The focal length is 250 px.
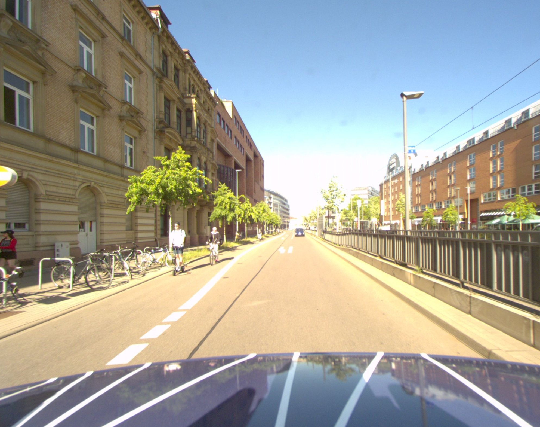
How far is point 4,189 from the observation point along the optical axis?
884 cm

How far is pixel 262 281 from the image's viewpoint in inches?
318

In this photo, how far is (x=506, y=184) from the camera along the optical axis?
3695cm

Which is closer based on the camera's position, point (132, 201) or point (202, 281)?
point (202, 281)

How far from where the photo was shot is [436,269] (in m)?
4.47

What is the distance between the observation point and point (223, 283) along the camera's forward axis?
26.7ft

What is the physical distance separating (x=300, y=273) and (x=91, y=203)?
11561 millimetres

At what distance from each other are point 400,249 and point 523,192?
45186 mm

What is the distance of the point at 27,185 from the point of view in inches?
424

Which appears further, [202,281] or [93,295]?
[202,281]

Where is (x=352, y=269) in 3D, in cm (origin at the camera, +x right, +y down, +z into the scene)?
(323, 216, 917)

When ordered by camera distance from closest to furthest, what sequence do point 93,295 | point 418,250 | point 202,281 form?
point 418,250, point 93,295, point 202,281

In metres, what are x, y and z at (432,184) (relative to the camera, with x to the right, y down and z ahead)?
(42.43, -7.58, 60.26)

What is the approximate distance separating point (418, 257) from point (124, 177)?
16.0 m

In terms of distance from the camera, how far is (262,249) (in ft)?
69.0

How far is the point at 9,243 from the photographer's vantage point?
343 inches

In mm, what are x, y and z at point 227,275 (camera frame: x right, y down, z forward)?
(-1542, 2391, 9546)

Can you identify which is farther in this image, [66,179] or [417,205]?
[417,205]

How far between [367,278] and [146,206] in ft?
44.1

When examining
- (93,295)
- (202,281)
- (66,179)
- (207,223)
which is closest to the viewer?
(93,295)

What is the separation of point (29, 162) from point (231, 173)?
24.3 m

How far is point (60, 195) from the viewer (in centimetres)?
1191

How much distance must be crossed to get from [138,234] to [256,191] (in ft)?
144
